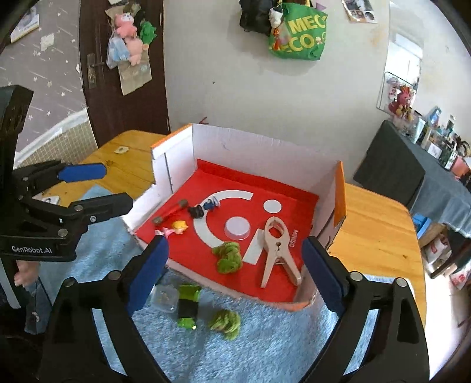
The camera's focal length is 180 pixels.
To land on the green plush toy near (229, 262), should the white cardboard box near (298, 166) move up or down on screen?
down
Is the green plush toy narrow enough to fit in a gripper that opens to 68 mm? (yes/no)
yes
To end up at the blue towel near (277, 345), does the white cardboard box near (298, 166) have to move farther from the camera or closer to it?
closer
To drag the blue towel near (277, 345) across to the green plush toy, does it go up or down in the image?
up
